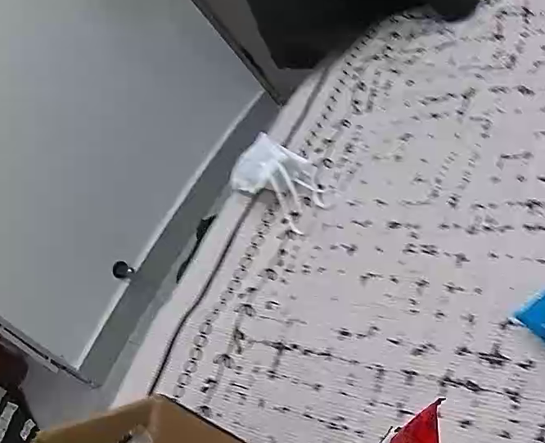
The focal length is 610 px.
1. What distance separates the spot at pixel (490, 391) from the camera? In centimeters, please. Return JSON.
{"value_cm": 28.4}
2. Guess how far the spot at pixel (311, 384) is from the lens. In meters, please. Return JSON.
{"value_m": 0.371}
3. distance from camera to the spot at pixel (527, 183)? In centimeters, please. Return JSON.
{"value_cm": 35.0}
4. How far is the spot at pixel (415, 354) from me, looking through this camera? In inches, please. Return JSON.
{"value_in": 13.0}
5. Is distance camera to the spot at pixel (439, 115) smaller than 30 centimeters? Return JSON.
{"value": false}
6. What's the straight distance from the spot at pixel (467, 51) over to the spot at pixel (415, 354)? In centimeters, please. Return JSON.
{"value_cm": 27.5}
